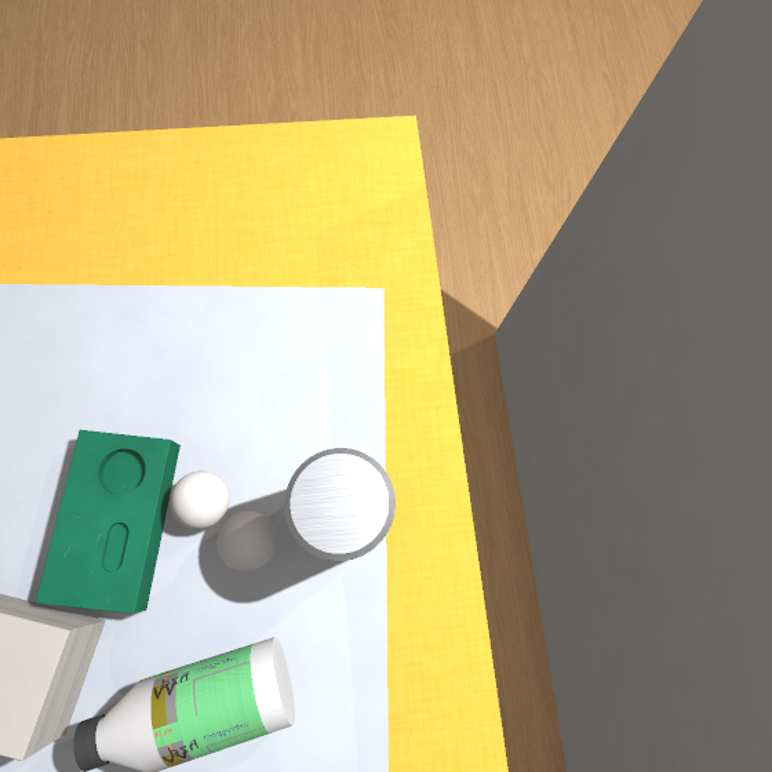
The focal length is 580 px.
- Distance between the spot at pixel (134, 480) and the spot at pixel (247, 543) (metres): 0.11
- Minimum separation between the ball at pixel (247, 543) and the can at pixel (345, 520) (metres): 0.02
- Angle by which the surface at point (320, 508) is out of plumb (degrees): 90
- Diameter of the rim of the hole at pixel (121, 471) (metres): 0.03
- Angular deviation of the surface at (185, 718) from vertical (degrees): 89
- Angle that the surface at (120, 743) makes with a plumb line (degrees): 59
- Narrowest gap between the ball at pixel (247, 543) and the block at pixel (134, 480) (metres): 0.05
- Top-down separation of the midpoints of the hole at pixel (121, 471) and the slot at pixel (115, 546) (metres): 0.05
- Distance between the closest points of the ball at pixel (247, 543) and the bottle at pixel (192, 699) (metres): 0.05
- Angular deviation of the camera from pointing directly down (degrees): 16
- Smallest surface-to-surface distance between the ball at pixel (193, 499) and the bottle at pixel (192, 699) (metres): 0.09
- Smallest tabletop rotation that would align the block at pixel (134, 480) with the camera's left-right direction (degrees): 84
